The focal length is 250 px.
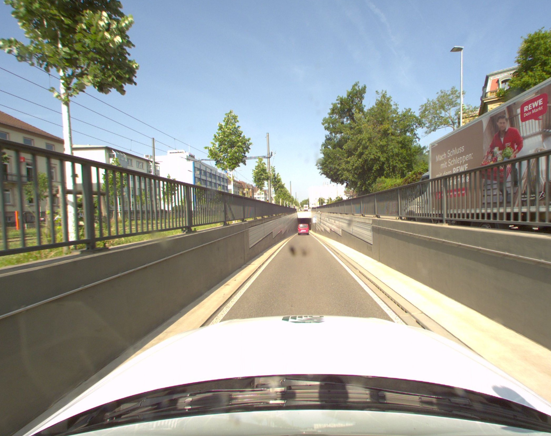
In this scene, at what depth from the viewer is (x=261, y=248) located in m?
13.2

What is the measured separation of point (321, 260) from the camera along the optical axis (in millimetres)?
10213

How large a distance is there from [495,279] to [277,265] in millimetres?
6606

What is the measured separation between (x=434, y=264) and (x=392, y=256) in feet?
8.14

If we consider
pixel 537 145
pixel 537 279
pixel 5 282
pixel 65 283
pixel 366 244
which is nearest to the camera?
pixel 5 282

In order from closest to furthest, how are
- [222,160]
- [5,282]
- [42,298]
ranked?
[5,282] → [42,298] → [222,160]

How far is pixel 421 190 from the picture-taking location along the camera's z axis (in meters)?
5.95

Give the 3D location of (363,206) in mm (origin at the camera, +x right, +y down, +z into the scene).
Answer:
(4292, -566, 11960)

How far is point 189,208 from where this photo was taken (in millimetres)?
5500

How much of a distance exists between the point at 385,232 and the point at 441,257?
3.39 metres

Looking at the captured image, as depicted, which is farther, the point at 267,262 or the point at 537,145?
the point at 267,262

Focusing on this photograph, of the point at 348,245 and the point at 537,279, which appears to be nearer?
the point at 537,279

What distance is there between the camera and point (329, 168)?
48772 millimetres

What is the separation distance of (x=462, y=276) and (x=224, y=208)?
246 inches

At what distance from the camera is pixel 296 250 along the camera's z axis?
14459 millimetres

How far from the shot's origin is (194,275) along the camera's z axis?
16.8 ft

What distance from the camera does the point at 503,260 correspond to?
125 inches

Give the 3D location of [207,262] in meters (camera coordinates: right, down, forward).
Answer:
(-1.48, 0.97, 5.81)

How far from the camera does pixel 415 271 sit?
5.87 m

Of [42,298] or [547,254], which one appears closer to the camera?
[42,298]

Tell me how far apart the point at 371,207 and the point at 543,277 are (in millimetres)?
8068

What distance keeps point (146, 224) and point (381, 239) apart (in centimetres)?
724

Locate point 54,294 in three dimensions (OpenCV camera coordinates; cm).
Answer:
(-185, 64, 234)
